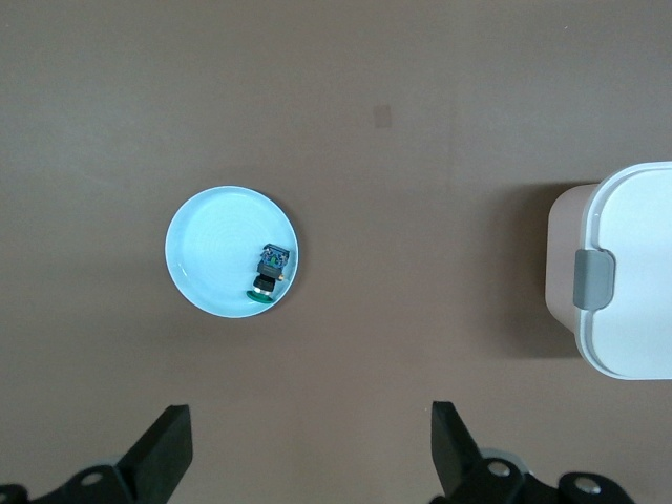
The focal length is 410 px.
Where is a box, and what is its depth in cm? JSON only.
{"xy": [641, 273], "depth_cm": 42.0}
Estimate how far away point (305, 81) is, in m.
0.537
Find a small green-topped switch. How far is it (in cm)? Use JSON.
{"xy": [271, 271], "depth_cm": 55.1}
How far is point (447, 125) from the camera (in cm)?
54.4
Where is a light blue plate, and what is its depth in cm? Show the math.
Pixel: (214, 247)
Edges: (165, 252), (298, 252)
Span in the image = 298 - 165 = 133 px
Real span ≈ 18.5 cm
Distance from the camera = focal length × real span / span in the image = 410 × 18.5 / 133 = 57.0 cm
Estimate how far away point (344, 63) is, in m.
0.533
